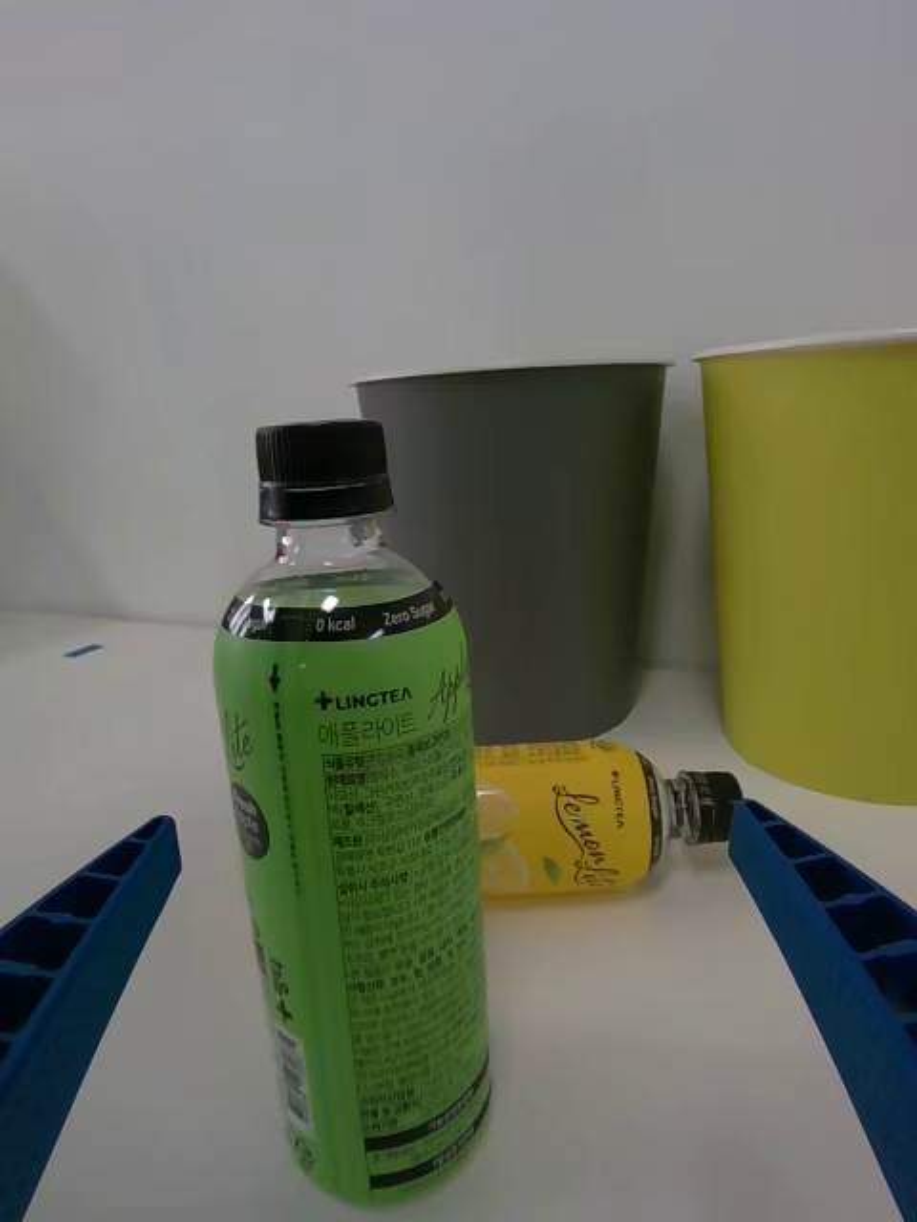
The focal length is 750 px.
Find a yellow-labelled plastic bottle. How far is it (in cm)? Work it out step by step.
Pixel: (574, 818)
Opposite edges: (606, 744), (612, 894)
Size in the image = sqrt((612 - 606)^2 + (894 - 744)^2) = 150 px
Physical size: about 6.4 cm
Depth = focal length * physical size / size in the image = 750 * 6.4 / 150 = 32.0 cm
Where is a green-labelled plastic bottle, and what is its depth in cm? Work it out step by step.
Pixel: (356, 842)
Opposite edges: (236, 824), (475, 800)
Size in the image = sqrt((475 - 236)^2 + (824 - 800)^2) = 240 px
Physical size: about 5.9 cm
Depth = focal length * physical size / size in the image = 750 * 5.9 / 240 = 18.4 cm
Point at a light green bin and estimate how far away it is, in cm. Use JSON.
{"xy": [814, 564], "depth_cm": 36.5}
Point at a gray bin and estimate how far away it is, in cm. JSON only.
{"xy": [520, 545], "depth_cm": 42.5}
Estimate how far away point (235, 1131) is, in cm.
23.0
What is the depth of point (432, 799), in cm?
17.4
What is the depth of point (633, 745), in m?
0.47
